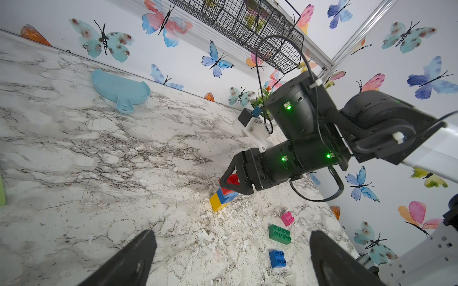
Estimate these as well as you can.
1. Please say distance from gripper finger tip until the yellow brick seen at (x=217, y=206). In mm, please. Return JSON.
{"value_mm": 300}
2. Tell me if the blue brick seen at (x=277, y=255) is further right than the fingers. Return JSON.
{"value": true}
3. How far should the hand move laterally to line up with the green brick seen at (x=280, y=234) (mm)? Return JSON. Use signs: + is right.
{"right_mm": 136}
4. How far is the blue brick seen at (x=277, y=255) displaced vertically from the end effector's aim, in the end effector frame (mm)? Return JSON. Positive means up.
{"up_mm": -315}
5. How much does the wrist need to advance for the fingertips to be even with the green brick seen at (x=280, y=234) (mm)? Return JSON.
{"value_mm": 227}
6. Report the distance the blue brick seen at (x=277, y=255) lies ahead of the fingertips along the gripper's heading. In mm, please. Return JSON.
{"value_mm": 176}
